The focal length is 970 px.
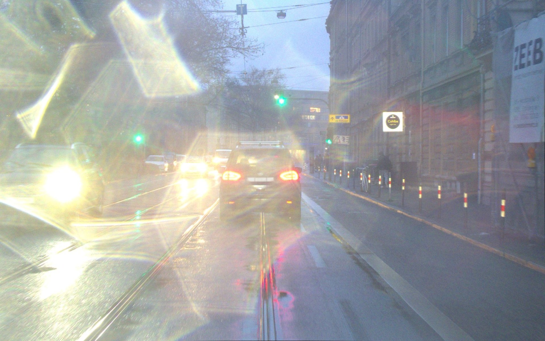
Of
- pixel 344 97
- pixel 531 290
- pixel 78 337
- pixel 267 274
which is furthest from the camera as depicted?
pixel 344 97

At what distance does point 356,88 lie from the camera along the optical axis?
2423 inches

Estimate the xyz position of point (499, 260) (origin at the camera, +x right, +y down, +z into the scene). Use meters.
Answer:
(3.16, 1.28, 13.40)

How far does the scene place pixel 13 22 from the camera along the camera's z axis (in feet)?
148

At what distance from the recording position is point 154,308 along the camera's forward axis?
953cm

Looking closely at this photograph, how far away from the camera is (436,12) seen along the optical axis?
3962 centimetres

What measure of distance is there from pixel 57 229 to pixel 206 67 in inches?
406

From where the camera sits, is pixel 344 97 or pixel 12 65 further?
pixel 344 97

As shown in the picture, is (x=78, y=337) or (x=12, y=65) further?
(x=12, y=65)

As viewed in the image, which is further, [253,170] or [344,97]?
[344,97]

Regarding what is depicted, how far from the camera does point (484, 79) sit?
30.4 metres

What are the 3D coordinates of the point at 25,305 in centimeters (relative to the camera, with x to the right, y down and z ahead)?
(-239, 134, 948)

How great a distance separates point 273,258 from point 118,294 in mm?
10765

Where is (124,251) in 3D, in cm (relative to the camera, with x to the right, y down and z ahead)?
(-220, 126, 1466)

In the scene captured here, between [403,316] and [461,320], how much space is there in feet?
1.85

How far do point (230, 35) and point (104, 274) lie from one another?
17.2m

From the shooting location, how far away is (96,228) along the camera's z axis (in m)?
19.4

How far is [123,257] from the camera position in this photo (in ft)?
46.4

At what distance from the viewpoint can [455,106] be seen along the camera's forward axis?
36.3 meters

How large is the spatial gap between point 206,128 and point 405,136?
24.1 meters

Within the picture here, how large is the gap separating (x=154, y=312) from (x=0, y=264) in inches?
181

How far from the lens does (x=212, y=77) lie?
1110 inches

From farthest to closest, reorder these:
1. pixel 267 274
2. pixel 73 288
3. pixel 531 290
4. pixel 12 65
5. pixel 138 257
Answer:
pixel 12 65
pixel 267 274
pixel 138 257
pixel 531 290
pixel 73 288
